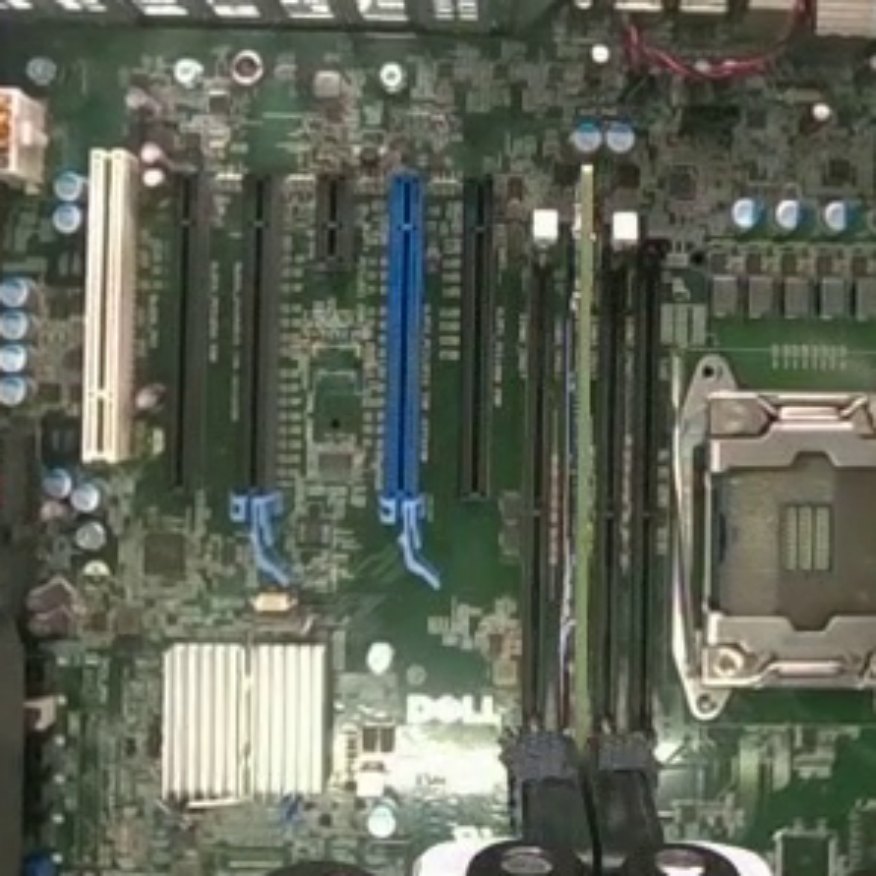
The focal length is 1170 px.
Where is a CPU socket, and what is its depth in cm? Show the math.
Pixel: (806, 567)
Edges: (812, 393), (812, 685)
Size in the image = 685 − 393 = 292 px
True size ≈ 8.3 cm
Distance from the camera = focal length × true size / size in the image = 1170 × 8.3 / 292 = 33.3 cm
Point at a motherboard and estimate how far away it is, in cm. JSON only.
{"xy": [485, 396], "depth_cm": 33.3}
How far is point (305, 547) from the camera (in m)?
0.331
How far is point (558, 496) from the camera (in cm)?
33.2
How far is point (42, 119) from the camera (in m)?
0.329
